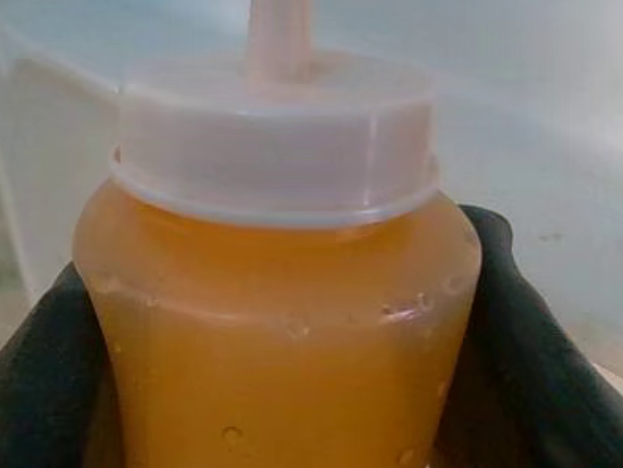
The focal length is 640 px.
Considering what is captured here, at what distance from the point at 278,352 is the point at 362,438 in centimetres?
1.5

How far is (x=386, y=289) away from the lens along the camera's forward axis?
0.062 metres

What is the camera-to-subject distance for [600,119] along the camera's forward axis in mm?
168

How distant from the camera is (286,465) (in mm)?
66

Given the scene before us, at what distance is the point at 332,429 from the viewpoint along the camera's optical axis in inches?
2.53

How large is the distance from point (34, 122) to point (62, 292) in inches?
8.62

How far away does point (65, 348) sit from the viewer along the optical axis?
2.33 inches

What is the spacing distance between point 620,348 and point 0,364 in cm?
10.9

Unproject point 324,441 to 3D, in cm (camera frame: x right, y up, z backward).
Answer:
(0.1, -2.1, -6.5)

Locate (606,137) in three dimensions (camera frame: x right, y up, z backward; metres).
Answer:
(0.072, 0.024, -0.168)

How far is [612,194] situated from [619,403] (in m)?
0.109

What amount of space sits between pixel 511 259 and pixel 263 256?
0.031m

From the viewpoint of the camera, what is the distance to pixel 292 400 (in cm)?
6.1

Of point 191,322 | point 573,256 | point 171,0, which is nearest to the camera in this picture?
point 191,322

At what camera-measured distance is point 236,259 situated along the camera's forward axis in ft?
0.199

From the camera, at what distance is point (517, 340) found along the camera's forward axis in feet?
0.215

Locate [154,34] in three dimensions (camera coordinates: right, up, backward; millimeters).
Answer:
(-59, 75, -235)

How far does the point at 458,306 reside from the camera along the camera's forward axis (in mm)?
66

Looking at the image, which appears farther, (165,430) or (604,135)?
(604,135)

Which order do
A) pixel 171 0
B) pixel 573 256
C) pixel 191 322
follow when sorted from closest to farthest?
1. pixel 191 322
2. pixel 573 256
3. pixel 171 0

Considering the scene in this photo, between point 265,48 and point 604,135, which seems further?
point 604,135

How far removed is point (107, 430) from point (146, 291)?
0.050 feet

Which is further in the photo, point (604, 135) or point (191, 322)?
point (604, 135)
